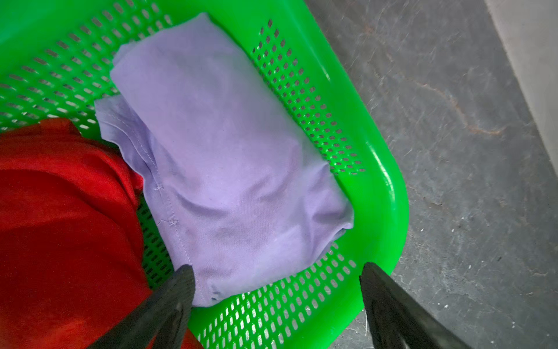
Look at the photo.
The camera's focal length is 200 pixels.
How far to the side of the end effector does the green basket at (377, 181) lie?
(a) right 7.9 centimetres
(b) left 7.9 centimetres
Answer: (a) right 7.9 centimetres
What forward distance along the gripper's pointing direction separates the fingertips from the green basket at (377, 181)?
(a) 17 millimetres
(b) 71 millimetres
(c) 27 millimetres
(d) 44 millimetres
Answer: (b) 71 millimetres
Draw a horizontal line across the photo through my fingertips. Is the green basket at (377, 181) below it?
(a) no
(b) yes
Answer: (a) no
